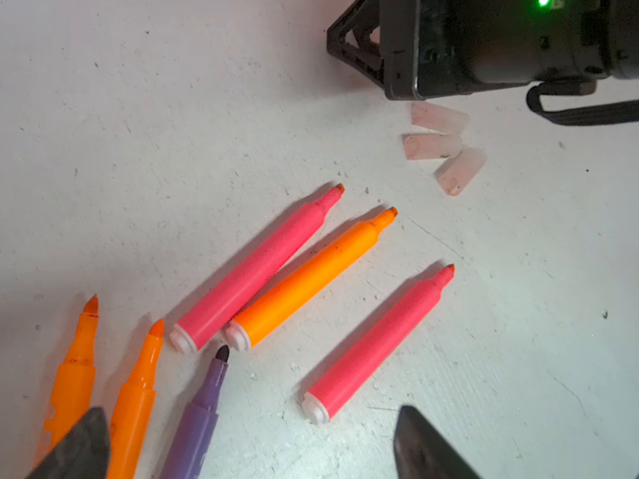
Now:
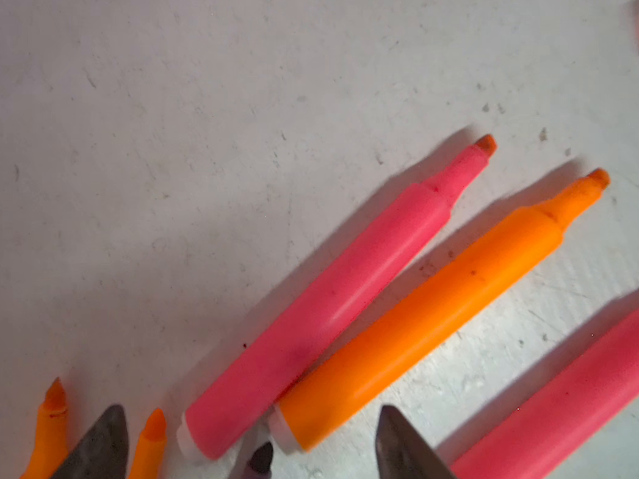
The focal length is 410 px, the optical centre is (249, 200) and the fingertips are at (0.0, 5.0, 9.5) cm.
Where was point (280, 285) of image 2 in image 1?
[234, 256]
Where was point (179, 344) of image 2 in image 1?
[170, 286]
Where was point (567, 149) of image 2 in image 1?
[378, 199]
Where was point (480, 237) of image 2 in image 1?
[339, 236]
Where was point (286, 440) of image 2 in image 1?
[238, 342]
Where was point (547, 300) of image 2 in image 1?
[375, 276]
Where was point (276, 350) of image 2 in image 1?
[234, 285]
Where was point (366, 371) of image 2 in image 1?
[285, 301]
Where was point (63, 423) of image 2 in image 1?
[96, 324]
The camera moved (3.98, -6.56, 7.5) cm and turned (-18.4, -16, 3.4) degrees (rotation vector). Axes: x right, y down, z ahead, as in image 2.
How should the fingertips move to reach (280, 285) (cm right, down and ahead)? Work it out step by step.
Match in image 1: (234, 256)
Lens distortion: small
With the camera's turn undone = (234, 256) rotated by (18.4, 16, -3.4) degrees = (351, 119)
Disparity in y = 119 - 285 = -166 px
Pixels from centre = 119 - 200 = -81 px
Depth = (focal length × move down - pixels from centre × move ahead) / disparity = (410 × (-6.56) - (-81) × 7.5) / (-166) = (-2689.6 - (-607.5)) / (-166) = -2082.1 / (-166) = 12.5 cm
Right of the camera ≈ 1.0 cm
Down from the camera ≈ 2.4 cm
Offset = (right, down, depth) - fingertips = (1.0, 2.4, 12.5) - (0.0, 5.0, 9.5) = (1.0, -2.6, 3.0) cm
Between the fingers? no
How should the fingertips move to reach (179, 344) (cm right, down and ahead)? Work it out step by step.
Match in image 1: (170, 286)
Lens distortion: small
With the camera's turn undone = (170, 286) rotated by (18.4, 16, -3.4) degrees = (288, 153)
Disparity in y = 153 - 344 = -191 px
Pixels from centre = 153 - 200 = -47 px
Depth = (focal length × move down - pixels from centre × move ahead) / disparity = (410 × (-6.56) - (-47) × 7.5) / (-191) = (-2689.6 - (-352.5)) / (-191) = -2337.1 / (-191) = 12.2 cm
Right of the camera ≈ -2.1 cm
Down from the camera ≈ 4.1 cm
Offset = (right, down, depth) - fingertips = (-2.1, 4.1, 12.2) - (0.0, 5.0, 9.5) = (-2.1, -0.9, 2.7) cm
Between the fingers? no
